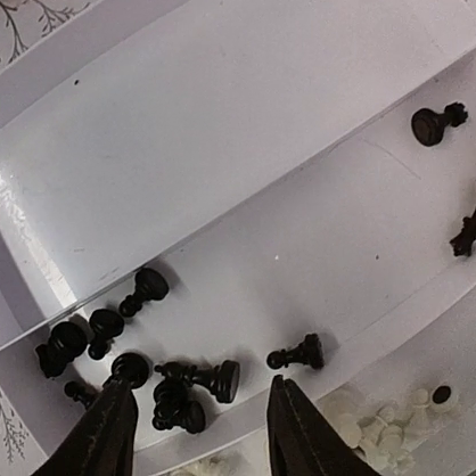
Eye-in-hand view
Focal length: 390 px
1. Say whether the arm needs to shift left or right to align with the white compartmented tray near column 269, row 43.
right
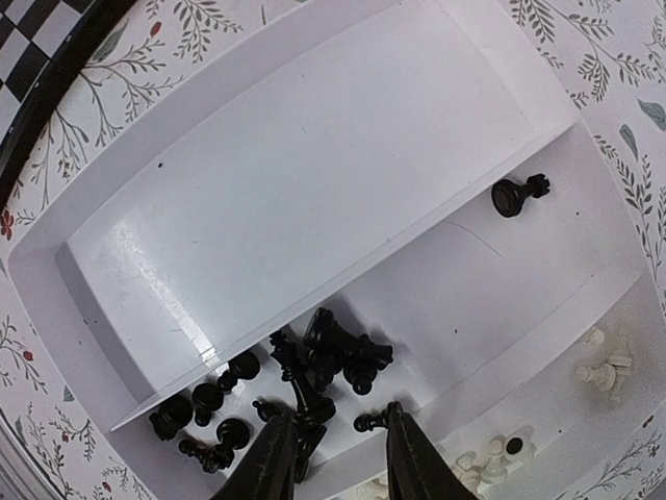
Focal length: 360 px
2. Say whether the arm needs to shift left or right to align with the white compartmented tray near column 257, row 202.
left
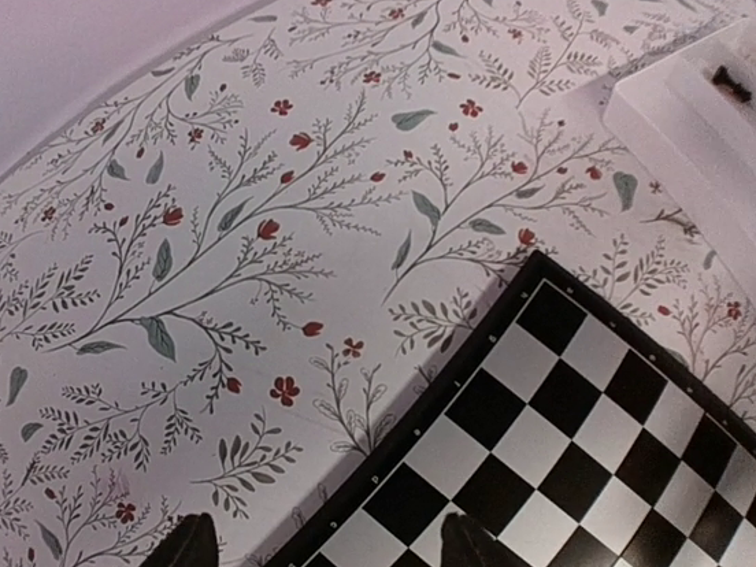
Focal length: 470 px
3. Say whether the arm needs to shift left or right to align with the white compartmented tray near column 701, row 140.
right
